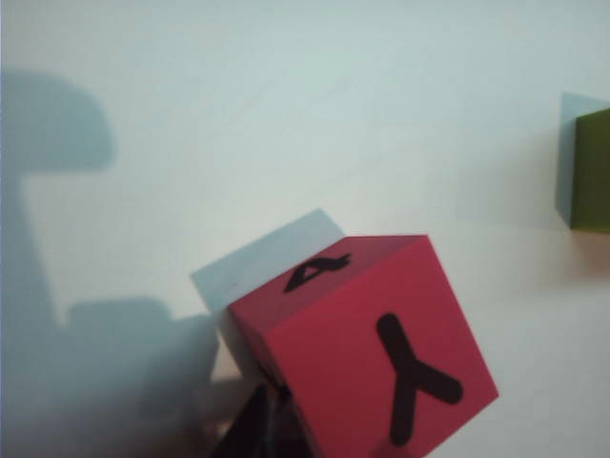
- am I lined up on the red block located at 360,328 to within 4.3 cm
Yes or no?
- Yes.
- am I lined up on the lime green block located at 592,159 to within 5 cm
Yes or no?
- No.
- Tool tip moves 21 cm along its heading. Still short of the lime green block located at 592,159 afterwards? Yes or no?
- No.
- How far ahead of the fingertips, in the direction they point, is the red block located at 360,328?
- Roughly 1.5 cm.
